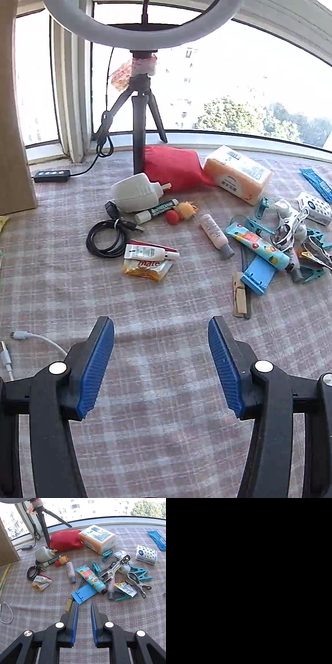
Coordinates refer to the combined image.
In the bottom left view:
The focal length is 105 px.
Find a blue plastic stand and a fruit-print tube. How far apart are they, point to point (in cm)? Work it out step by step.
Blue plastic stand: at (83, 593), depth ≈ 27.5 cm
Fruit-print tube: at (91, 578), depth ≈ 28.4 cm
Gap in the image plane ≈ 4.6 cm
Depth gap = 28.4 − 27.5 = 0.9 cm
Straight-line distance = √(gap in the image plane² + depth gap²) = √(4.6² + 0.9²) = 4.7 cm
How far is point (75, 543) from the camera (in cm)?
35.5
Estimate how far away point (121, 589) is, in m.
0.24
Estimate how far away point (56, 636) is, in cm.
6.6
